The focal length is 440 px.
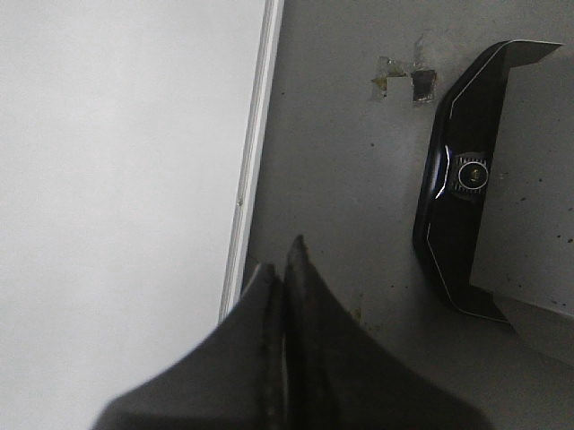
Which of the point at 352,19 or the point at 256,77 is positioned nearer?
the point at 256,77

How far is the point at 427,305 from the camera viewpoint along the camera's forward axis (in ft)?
3.154

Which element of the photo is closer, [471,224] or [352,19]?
[471,224]

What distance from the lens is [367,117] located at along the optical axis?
970 millimetres

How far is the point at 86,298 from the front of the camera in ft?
0.981

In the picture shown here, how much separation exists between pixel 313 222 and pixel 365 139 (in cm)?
21.9

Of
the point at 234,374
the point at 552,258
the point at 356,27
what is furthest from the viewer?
the point at 356,27

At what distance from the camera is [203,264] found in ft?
1.085

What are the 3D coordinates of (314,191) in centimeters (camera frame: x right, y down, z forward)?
(6.0, -0.9, 99.0)

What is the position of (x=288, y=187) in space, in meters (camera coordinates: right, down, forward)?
(0.001, -0.017, 0.996)

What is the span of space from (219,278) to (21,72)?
0.624 ft

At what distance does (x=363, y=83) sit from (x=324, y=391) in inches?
37.52

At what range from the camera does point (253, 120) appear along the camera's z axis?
13.63 inches

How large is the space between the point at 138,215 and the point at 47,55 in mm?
109

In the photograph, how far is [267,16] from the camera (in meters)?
0.342

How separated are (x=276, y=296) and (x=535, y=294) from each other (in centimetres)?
58.8

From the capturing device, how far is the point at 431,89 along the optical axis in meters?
0.945

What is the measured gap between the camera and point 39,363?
30.1 centimetres

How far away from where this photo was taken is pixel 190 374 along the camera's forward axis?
2.69 inches

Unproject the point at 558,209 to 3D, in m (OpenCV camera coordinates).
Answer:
(0.343, 0.018, 0.562)

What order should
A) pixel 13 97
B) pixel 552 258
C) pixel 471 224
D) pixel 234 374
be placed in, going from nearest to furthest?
pixel 234 374 < pixel 13 97 < pixel 552 258 < pixel 471 224

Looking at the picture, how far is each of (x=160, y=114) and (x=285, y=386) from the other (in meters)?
0.233
